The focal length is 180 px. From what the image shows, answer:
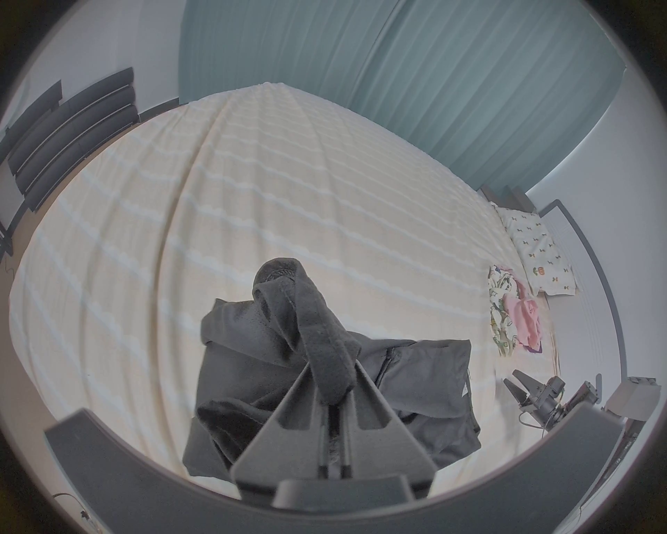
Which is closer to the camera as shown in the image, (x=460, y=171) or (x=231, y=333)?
(x=231, y=333)

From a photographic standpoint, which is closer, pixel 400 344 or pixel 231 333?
pixel 231 333

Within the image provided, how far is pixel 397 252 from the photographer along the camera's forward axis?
13.37 inches

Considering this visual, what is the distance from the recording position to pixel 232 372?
14.7 cm

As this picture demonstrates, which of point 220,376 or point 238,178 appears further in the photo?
point 238,178

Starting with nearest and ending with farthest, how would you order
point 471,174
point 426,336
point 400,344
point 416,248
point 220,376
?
point 220,376 < point 400,344 < point 426,336 < point 416,248 < point 471,174

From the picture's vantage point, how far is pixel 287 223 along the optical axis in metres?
0.277

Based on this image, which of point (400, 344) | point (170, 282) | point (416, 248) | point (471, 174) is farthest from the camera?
point (471, 174)

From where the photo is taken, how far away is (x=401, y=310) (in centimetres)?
27.7

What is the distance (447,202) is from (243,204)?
2.236 ft

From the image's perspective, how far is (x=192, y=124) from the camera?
0.310 meters

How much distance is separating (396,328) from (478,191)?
1703 millimetres

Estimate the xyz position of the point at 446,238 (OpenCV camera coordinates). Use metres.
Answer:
(0.318, -0.079, 0.446)

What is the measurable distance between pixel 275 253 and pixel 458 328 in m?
0.369

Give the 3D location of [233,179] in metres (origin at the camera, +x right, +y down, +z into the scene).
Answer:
(-0.176, -0.156, 0.278)

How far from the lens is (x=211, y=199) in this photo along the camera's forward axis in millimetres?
243

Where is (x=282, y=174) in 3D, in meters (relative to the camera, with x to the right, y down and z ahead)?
(-0.099, -0.185, 0.327)

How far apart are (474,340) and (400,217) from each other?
0.324m

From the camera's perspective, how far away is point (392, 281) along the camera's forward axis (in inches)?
11.76

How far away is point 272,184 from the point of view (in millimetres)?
304

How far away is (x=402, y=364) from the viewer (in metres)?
0.217

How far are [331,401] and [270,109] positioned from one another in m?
0.757

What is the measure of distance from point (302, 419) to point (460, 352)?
1.080ft
